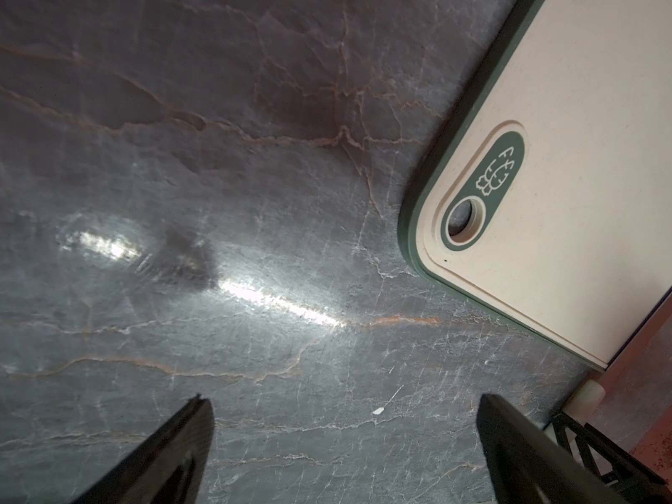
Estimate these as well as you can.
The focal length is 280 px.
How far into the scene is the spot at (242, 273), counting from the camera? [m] 0.132
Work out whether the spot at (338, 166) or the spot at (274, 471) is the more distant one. spot at (274, 471)
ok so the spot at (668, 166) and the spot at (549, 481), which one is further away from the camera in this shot spot at (668, 166)
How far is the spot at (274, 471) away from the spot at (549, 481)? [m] 0.183
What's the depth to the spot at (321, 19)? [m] 0.104
